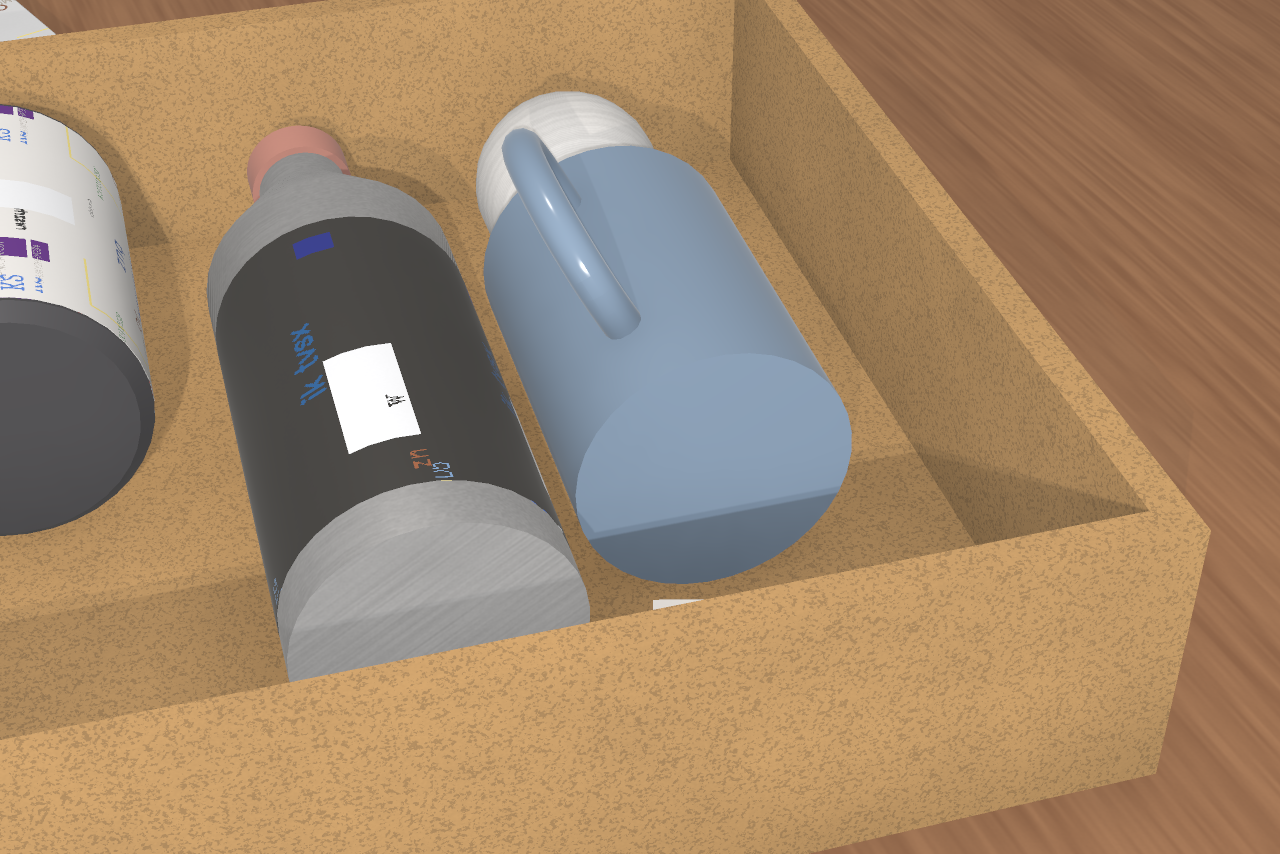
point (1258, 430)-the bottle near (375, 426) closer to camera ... the bottle near (375, 426)
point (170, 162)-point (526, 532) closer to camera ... point (526, 532)
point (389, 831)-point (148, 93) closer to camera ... point (389, 831)
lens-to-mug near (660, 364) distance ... 48.3 centimeters
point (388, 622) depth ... 44.9 centimeters
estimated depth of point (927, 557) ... 42.4 centimeters
